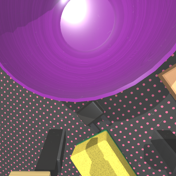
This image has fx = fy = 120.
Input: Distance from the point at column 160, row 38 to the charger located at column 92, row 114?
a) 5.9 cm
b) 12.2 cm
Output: b) 12.2 cm
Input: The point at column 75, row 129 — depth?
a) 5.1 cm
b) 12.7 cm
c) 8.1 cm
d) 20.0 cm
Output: d) 20.0 cm
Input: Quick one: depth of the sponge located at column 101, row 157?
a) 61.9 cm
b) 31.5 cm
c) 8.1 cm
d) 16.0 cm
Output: d) 16.0 cm
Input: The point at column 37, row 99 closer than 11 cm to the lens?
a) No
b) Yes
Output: a) No
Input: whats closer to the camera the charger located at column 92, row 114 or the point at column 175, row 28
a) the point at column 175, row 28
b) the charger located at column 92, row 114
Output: a) the point at column 175, row 28
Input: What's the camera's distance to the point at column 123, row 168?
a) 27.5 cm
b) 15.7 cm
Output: b) 15.7 cm
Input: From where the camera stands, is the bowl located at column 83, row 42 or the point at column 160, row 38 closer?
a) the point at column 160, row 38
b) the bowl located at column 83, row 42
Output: a) the point at column 160, row 38
